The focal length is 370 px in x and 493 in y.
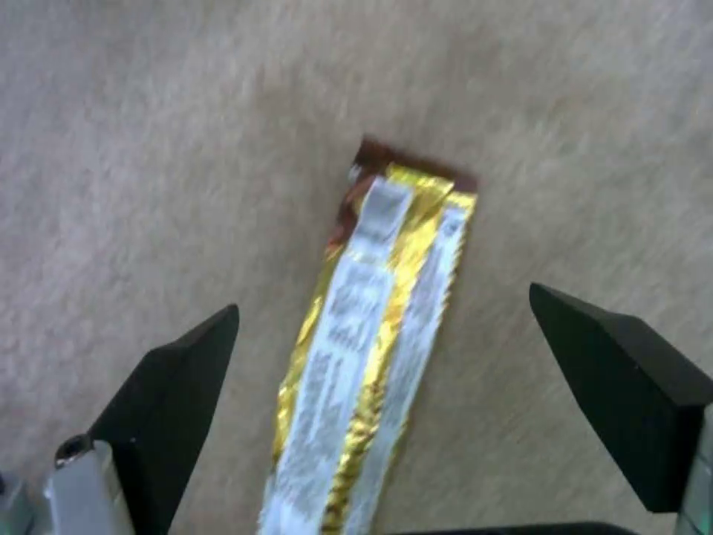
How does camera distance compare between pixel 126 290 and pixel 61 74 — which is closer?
pixel 126 290

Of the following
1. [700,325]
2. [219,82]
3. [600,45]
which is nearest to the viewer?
[700,325]

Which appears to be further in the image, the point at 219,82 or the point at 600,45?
the point at 219,82

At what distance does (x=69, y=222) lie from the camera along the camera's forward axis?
25.1 cm

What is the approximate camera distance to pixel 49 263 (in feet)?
0.815

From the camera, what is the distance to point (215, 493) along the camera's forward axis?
20.5cm

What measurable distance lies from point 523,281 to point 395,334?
74mm

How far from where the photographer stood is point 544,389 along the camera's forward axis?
0.189 metres

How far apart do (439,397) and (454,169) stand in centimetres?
9.8

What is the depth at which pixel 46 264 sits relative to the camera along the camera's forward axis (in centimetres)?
24.9

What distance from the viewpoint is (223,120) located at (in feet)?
0.805

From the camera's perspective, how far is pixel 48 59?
0.278m

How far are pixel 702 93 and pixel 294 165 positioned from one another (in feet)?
0.766

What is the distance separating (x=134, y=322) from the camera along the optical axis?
231mm

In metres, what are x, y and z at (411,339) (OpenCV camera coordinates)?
(0.029, 0.030, 0.192)

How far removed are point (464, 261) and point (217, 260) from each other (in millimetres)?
150

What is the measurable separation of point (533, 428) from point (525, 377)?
19mm

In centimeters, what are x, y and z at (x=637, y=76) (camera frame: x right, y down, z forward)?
(16.1, -8.1, 20.7)

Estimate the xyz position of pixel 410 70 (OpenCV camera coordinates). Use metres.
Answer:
(0.034, -0.092, 0.230)

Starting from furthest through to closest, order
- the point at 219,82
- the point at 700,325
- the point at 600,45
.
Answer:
1. the point at 219,82
2. the point at 600,45
3. the point at 700,325

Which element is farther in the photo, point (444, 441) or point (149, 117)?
point (149, 117)

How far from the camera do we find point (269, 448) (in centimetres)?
20.5

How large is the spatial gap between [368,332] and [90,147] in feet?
0.742
